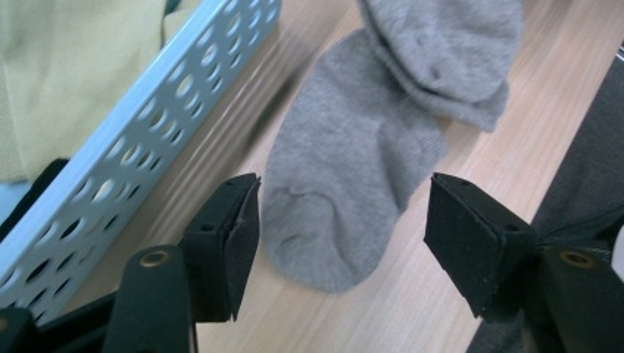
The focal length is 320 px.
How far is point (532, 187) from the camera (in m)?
0.20
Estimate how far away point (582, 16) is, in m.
0.22
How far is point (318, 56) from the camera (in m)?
0.18
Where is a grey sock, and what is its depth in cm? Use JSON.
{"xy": [361, 144], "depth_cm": 16.3}
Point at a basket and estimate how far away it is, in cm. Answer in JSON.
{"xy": [55, 246], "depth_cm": 9.1}
